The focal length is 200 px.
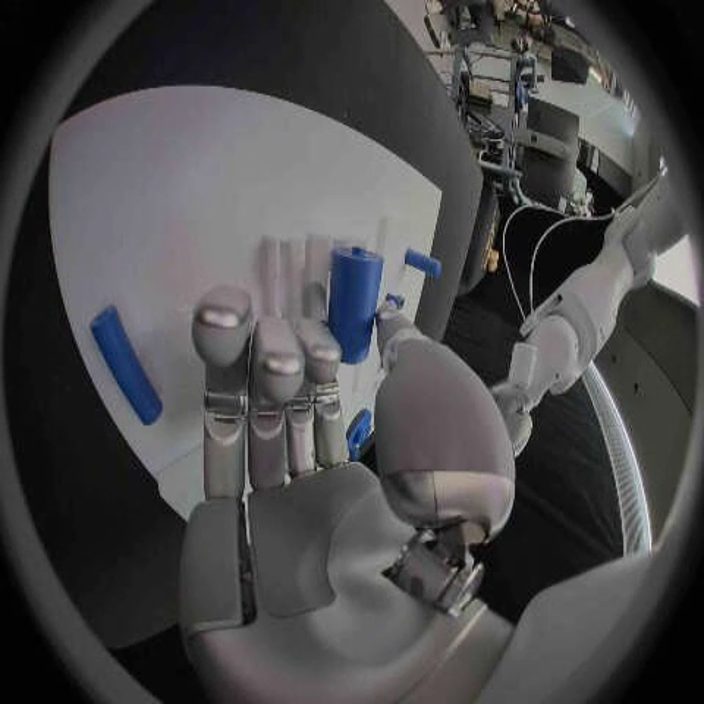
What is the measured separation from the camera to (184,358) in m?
0.09

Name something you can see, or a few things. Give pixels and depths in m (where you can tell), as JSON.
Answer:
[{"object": "blue bar", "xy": [125, 365]}, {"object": "upright blue cylinder", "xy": [352, 298]}, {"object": "board", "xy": [191, 192], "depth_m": 0.064}]

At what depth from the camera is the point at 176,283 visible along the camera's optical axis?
0.07 m

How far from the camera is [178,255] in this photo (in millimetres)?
70

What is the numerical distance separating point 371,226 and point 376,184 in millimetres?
31

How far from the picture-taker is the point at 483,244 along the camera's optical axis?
3.679ft

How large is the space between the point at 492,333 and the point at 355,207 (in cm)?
231.3

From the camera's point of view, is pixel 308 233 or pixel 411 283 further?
pixel 411 283

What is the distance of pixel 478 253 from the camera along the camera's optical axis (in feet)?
3.76

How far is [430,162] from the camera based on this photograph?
0.20 m

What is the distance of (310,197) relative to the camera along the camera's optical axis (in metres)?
0.11

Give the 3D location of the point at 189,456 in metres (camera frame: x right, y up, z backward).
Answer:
(-0.115, -0.062, -0.111)

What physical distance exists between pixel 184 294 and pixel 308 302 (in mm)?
84

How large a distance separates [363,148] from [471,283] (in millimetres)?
1425

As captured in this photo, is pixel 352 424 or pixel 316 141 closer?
pixel 316 141

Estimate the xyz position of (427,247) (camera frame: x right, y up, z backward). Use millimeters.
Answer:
(122, 125, -266)

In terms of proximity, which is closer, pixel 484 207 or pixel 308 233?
pixel 308 233

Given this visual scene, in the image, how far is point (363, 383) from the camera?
0.27m
